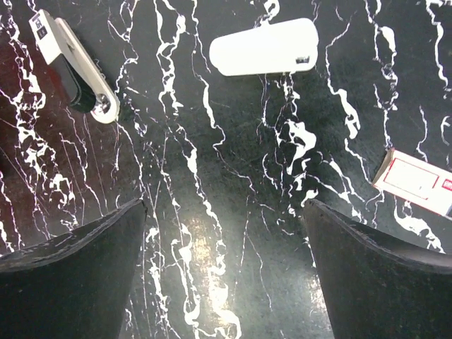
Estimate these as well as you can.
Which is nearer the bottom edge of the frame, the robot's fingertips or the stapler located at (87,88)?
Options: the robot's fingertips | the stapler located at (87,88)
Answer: the robot's fingertips
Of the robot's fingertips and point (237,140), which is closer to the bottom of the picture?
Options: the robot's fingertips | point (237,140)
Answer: the robot's fingertips
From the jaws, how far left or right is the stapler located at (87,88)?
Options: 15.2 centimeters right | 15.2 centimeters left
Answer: 15.2 centimeters left
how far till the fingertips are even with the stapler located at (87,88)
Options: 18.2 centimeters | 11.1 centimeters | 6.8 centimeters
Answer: 18.2 centimeters
